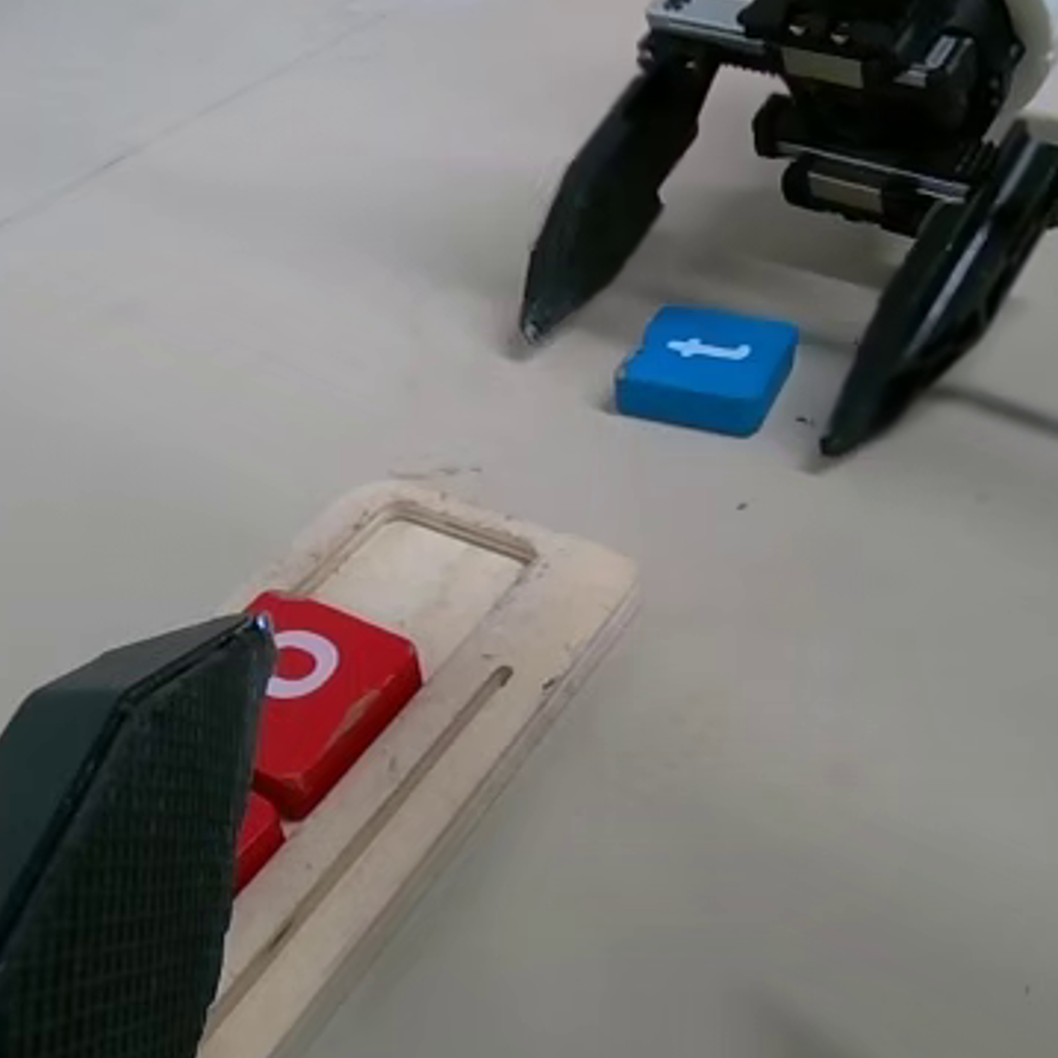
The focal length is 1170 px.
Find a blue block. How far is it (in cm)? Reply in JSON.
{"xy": [708, 372], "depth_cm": 23.1}
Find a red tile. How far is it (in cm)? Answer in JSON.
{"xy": [349, 676], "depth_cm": 17.0}
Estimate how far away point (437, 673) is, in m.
0.180
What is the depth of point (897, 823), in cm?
16.0
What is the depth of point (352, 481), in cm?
22.9
